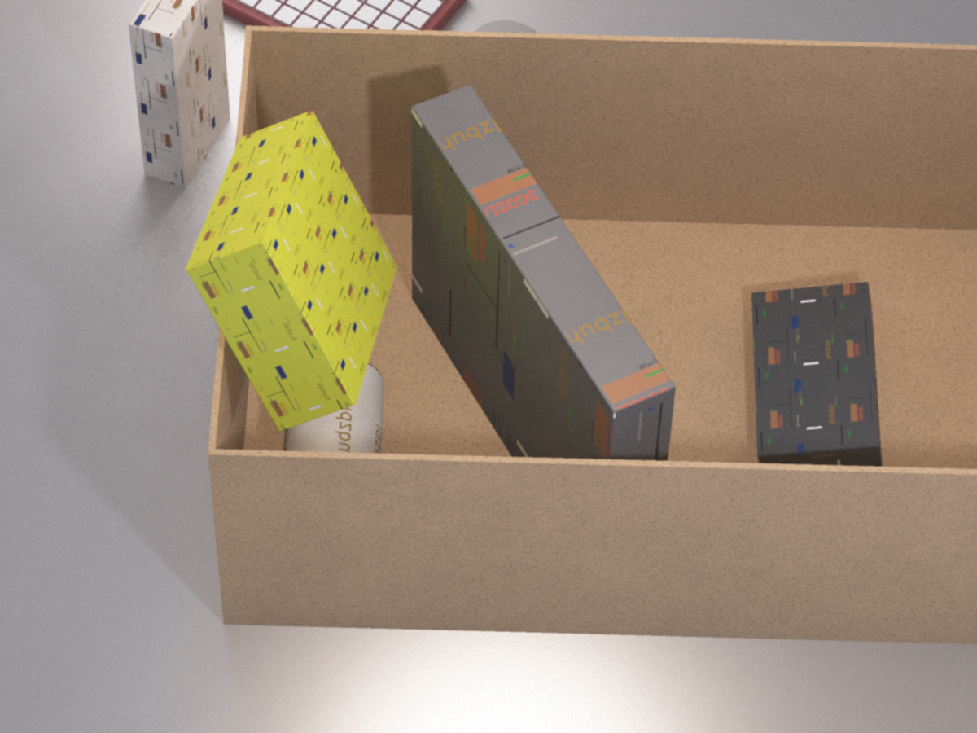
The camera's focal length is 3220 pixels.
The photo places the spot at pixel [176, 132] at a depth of 8 ft.
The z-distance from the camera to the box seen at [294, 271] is 7 ft.
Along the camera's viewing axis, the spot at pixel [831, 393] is 8 ft out.
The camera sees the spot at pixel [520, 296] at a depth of 8 ft.
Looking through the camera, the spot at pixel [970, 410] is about 8 ft away.
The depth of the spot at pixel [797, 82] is 8 ft.
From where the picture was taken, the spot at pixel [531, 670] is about 8 ft away.
